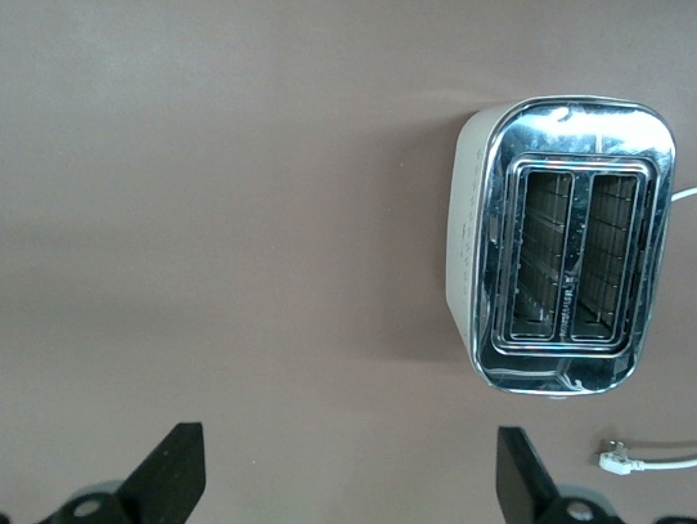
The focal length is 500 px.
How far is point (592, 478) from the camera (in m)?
0.66
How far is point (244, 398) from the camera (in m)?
0.62
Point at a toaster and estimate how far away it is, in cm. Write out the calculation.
Position in the image: (560, 192)
Edges: (543, 393), (569, 97)
Apparent span = sqrt((569 - 543)^2 + (393 - 97)^2) = 297 px
True span: about 24.2 cm
Distance from the camera = focal length * true span / apparent span = 500 * 24.2 / 297 = 40.7 cm
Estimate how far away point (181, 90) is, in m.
0.53
